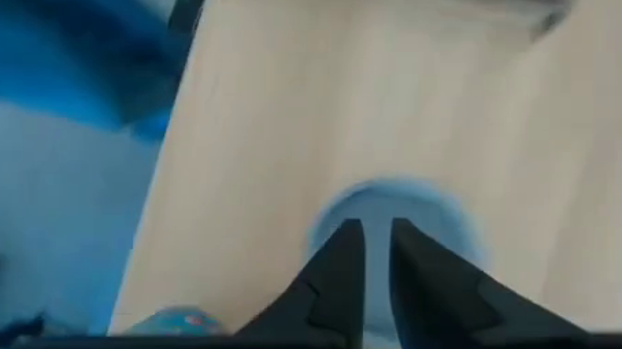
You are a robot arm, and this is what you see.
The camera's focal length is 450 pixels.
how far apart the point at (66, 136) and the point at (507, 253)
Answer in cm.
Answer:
135.5 cm
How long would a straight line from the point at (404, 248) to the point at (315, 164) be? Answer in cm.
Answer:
17.1 cm
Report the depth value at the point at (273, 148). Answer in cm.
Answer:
26.2 cm
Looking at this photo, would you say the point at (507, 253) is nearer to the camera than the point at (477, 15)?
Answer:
No
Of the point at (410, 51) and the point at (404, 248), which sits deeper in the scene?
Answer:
The point at (410, 51)
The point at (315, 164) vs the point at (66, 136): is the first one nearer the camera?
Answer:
Yes
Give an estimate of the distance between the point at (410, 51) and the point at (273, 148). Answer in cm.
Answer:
9.7 cm
